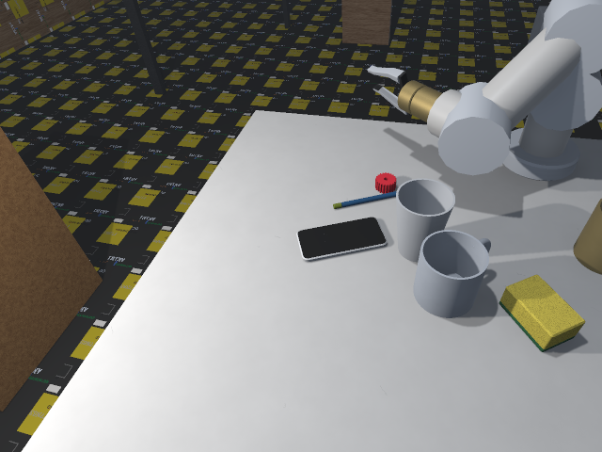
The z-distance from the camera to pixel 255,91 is 2.657m.
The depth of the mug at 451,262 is 0.617m.
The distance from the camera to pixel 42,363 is 1.398m.
